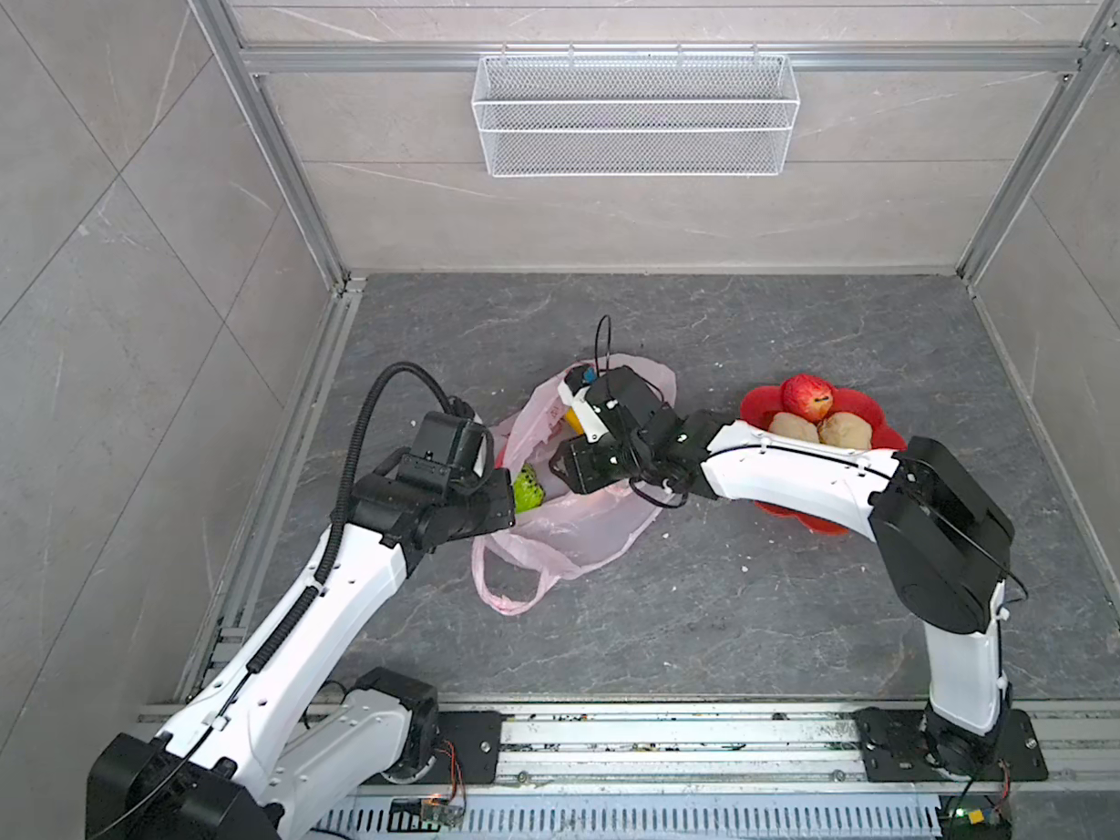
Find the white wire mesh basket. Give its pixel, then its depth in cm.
(530, 119), 90.8 cm
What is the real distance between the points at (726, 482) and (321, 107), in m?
0.831
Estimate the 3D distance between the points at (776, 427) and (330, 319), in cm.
82.7
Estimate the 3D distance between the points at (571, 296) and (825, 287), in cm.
46.4
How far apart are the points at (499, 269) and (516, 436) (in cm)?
50.3
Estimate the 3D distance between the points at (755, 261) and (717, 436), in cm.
67.4
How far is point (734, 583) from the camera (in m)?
0.872
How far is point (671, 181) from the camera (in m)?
1.120
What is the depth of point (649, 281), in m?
1.229
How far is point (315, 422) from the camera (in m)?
1.041
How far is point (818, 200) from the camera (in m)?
1.144
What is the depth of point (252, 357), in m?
1.002
